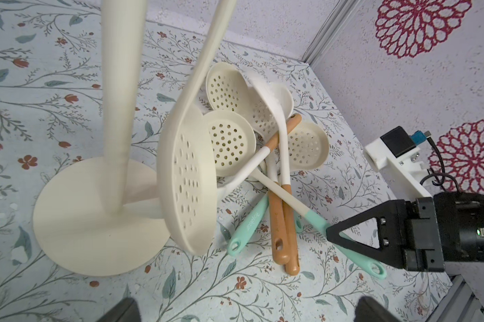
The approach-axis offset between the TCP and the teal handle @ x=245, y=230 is 7.3 inches.
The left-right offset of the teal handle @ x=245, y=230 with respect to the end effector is 0.4 inches left.
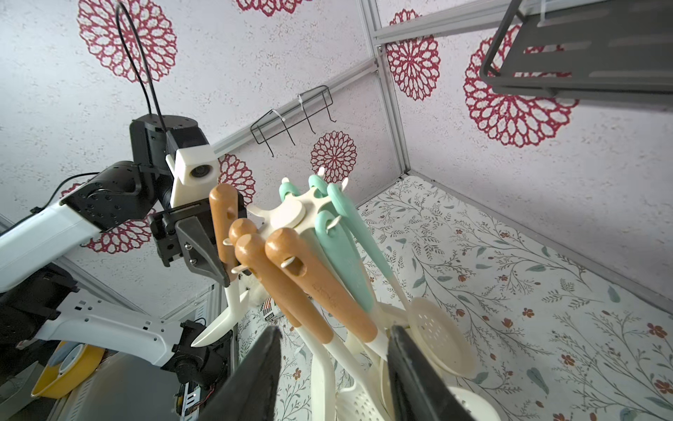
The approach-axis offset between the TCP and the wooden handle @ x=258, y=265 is 1.7 inches.
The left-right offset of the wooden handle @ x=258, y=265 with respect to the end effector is 1.8 inches left.
